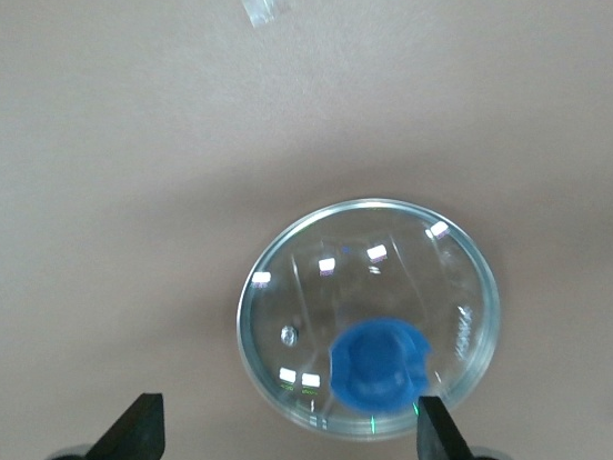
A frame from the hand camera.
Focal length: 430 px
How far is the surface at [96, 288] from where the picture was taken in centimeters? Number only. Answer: 27.7
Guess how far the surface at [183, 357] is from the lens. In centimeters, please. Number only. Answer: 29.0
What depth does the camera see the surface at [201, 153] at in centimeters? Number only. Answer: 25.6
